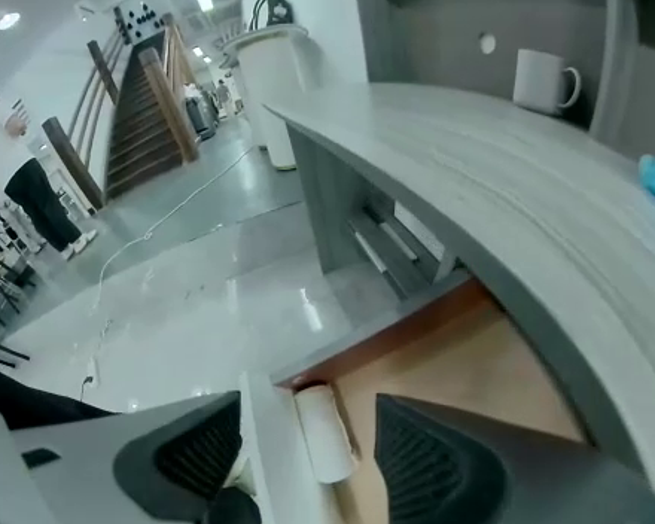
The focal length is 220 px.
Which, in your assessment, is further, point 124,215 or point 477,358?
point 124,215

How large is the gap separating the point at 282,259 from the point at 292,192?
34.9 cm

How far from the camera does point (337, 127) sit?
0.614ft

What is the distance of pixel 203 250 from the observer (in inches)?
38.87

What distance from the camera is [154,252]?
93.1cm

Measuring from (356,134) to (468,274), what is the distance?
12.9 centimetres

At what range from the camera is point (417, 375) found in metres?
0.174

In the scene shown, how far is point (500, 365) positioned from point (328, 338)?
2.376ft

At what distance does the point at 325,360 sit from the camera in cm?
17.5

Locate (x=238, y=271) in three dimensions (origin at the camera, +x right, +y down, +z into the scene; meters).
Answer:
(-0.468, 0.046, 1.129)

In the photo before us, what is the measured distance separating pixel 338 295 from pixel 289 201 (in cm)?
48.9

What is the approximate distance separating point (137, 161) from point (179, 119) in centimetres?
88.7

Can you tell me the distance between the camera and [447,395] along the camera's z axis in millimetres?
150

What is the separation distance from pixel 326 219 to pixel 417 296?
2.414 feet

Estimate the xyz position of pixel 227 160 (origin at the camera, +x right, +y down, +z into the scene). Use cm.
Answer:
(-88.6, -93.9, 183.6)

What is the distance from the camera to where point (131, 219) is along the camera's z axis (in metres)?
1.346

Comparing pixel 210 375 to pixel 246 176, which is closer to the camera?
pixel 210 375

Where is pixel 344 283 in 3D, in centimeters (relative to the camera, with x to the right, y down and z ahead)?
(7.8, 9.7, 100.4)

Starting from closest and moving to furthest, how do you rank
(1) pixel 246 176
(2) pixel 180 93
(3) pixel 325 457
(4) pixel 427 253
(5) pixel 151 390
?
(3) pixel 325 457
(4) pixel 427 253
(5) pixel 151 390
(1) pixel 246 176
(2) pixel 180 93

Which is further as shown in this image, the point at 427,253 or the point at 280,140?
the point at 280,140

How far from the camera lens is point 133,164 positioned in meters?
2.148

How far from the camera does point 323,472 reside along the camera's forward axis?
0.465 feet

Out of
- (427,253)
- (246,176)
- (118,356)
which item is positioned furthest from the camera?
(246,176)
